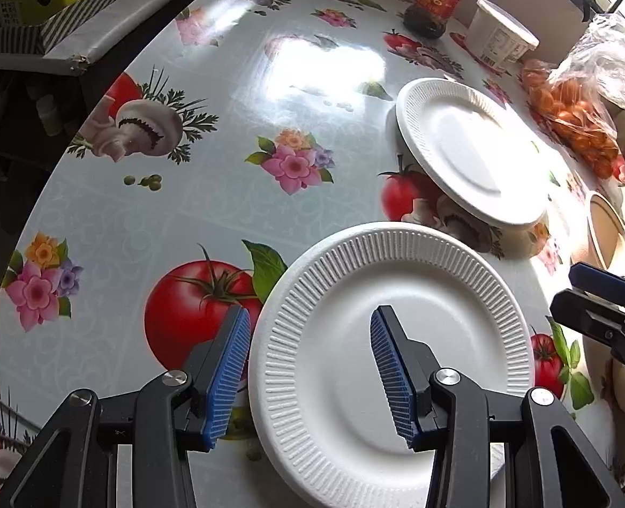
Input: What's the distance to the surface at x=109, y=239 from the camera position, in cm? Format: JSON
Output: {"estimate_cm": 16.3}
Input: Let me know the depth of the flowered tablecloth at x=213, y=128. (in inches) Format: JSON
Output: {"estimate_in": 8.3}
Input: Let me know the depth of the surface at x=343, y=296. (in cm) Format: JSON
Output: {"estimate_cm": 18.2}
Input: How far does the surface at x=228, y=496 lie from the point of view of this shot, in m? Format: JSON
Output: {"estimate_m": 0.128}
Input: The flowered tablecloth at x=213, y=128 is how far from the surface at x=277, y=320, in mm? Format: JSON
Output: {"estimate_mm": 141}
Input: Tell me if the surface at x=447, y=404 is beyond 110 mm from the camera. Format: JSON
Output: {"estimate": false}
